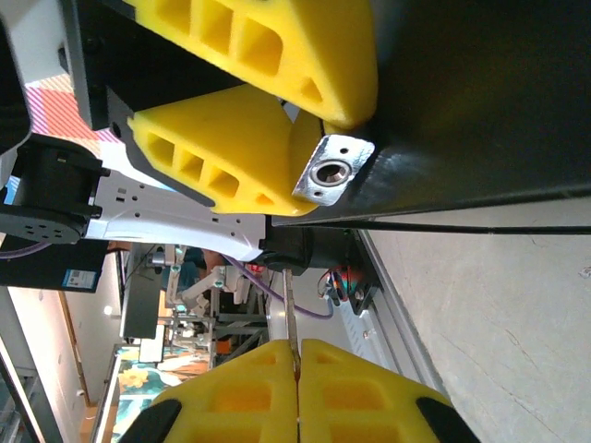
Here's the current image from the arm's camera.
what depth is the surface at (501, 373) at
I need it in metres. 0.259m
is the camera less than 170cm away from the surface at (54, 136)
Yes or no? Yes
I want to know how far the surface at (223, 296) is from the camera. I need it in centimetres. 385.3cm
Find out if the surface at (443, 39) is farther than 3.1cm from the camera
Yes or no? Yes
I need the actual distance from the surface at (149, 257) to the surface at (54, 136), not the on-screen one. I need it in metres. 0.466m
